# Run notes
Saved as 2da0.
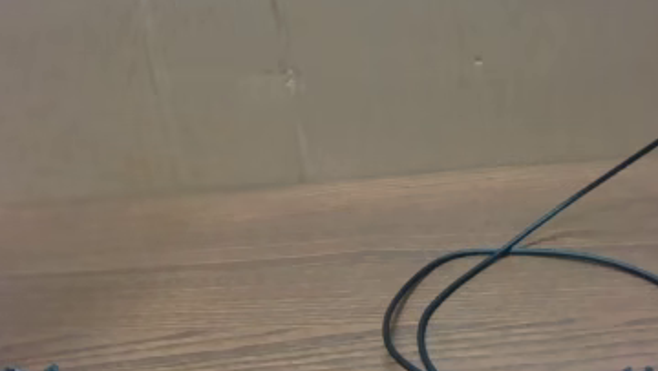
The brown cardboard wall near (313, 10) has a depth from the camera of 57.9 cm.
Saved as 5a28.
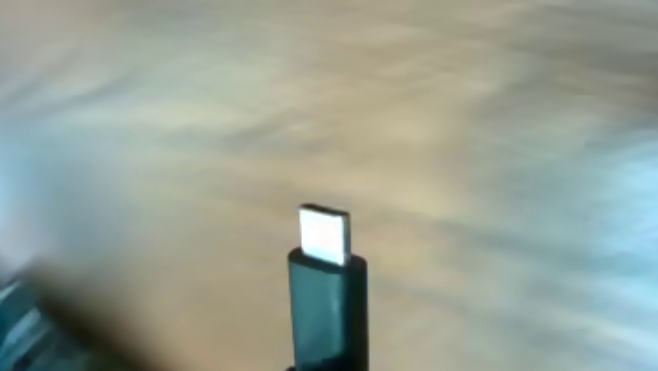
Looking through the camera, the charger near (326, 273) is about 8.0 cm away.
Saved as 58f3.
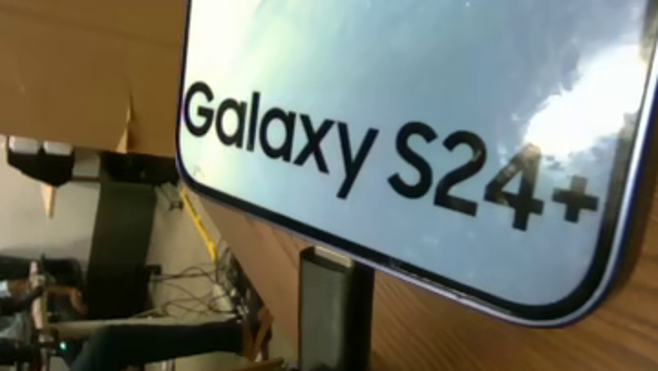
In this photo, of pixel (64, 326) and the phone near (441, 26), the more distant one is pixel (64, 326).
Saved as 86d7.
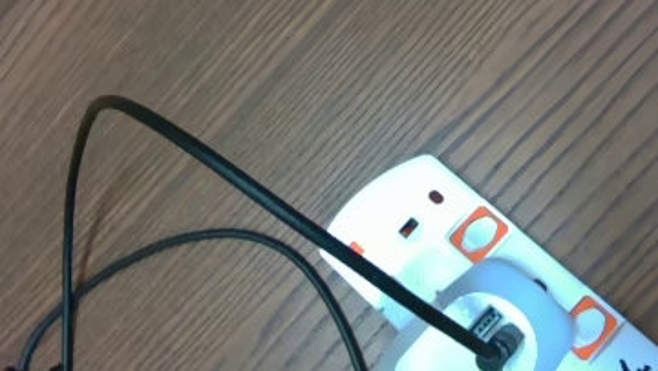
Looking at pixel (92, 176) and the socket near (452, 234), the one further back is pixel (92, 176).
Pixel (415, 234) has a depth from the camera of 24.7 cm.
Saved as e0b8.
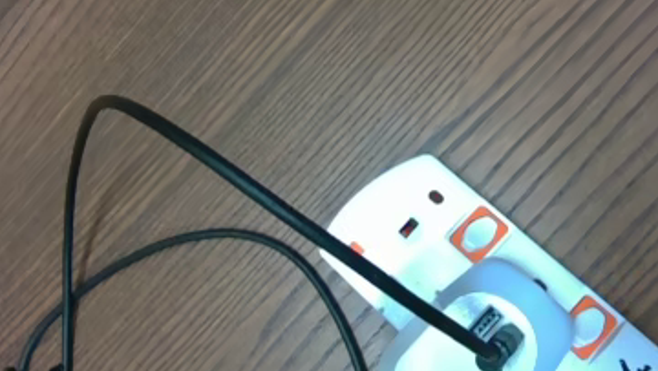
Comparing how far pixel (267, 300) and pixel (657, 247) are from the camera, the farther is pixel (267, 300).
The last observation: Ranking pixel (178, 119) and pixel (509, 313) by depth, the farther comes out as pixel (178, 119).
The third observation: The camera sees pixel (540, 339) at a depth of 32.4 cm.
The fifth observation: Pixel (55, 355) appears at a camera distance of 32.7 cm.
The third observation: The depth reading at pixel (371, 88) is 7.0 cm.
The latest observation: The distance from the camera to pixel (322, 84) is 29.8 cm.
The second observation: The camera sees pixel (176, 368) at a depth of 33.6 cm.
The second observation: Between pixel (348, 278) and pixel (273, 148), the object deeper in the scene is pixel (273, 148).
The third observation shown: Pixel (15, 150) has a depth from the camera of 129.1 cm.
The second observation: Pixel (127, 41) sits 19.5 cm from the camera.
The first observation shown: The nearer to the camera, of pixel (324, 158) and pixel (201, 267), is pixel (201, 267).
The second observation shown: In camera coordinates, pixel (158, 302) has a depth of 30.1 cm.
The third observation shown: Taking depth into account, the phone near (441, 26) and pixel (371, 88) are 1.1 cm apart.
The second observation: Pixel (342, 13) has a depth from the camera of 13.0 cm.
